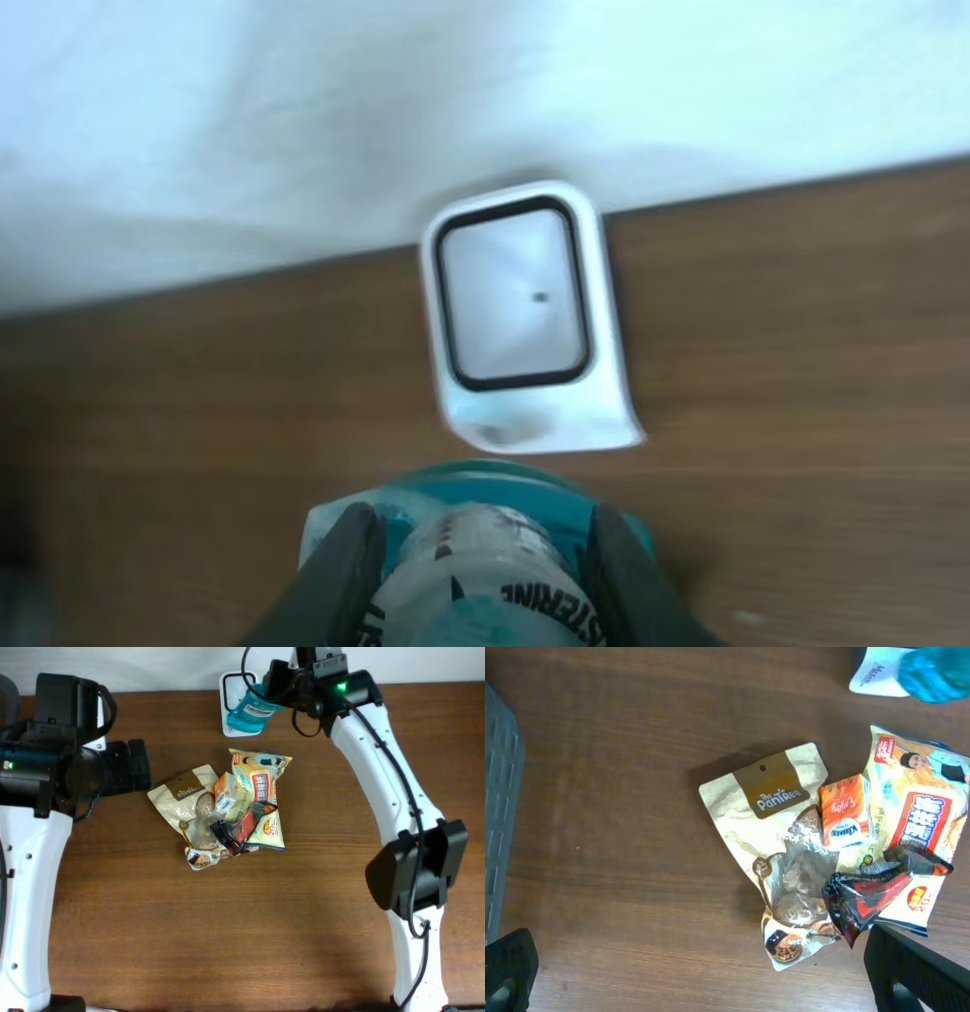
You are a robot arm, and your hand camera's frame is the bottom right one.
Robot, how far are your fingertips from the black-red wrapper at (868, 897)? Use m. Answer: 0.304 meters, roughly.
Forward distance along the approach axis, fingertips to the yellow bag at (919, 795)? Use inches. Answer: About 10.4 inches, forward only.
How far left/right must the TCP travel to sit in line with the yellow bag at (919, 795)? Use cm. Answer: I'd say 23.0 centimeters right.
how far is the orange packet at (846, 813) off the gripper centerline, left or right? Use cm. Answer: Something like 15.2 centimeters right.
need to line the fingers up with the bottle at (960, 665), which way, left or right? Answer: For the bottle at (960, 665), it's right.
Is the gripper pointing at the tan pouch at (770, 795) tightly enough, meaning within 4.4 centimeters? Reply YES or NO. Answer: NO.
